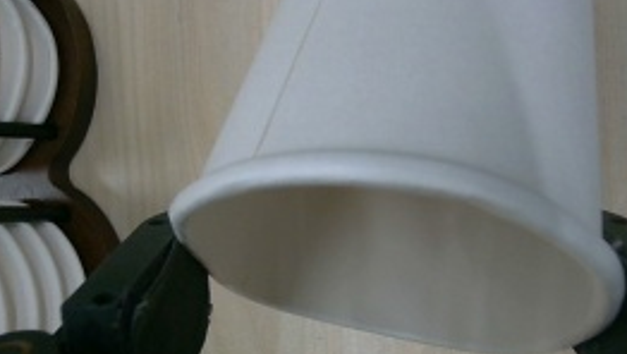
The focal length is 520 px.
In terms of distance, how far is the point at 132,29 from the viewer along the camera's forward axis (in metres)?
0.231

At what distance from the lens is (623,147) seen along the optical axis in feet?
0.516

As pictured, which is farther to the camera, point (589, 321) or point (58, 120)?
point (58, 120)

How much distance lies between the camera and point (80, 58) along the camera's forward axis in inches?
9.05

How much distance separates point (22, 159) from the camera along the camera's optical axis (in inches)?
9.41

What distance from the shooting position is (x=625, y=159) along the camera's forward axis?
157 millimetres

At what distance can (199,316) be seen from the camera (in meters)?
0.092

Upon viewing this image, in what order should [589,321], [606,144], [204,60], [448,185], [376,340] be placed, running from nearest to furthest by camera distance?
[448,185]
[589,321]
[606,144]
[376,340]
[204,60]

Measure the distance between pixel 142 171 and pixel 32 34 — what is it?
0.070 metres

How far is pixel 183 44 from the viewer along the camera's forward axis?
220 mm

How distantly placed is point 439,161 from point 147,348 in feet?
0.149

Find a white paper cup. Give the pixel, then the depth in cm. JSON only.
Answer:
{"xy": [415, 116], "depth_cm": 5.2}

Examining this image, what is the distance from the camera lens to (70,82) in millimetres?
230

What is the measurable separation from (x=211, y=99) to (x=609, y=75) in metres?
0.145

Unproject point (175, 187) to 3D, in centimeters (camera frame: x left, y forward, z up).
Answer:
(5.7, 22.0, -0.5)

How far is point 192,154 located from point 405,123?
176 mm

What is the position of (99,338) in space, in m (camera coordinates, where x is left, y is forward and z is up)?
(0.026, 0.064, -0.020)

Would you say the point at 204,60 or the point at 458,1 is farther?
the point at 204,60
